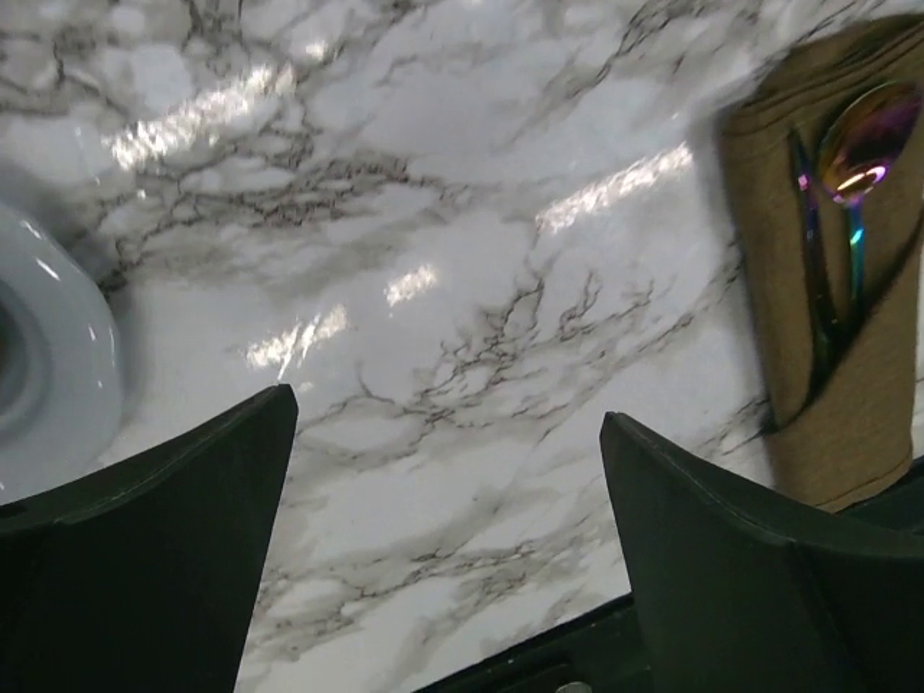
### How far are the pincers' tips from the spoon near (x=861, y=147)?
0.214 m.

### Should you shift left or right to be lined up with the napkin near (x=839, y=441)?
Right.

### Lateral shift needed to align the end effector with the white dish near (x=59, y=340)?
0.147 m to the left.

### Depth to the white dish near (x=59, y=340), please.
0.212 m.

### left or right of the jaws: the iridescent utensil near (x=826, y=328)
Right.

### how far till the fingertips are even with the iridescent utensil near (x=826, y=328)
0.100 m.

